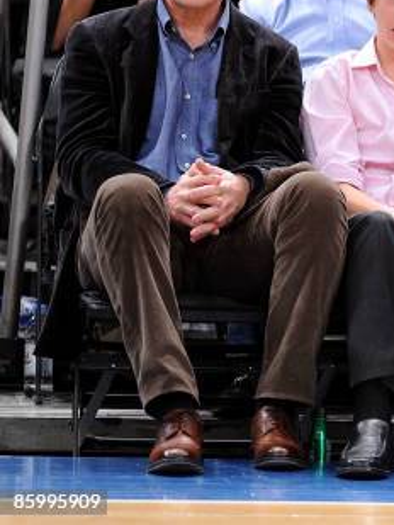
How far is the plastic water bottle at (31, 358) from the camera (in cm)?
1058.5
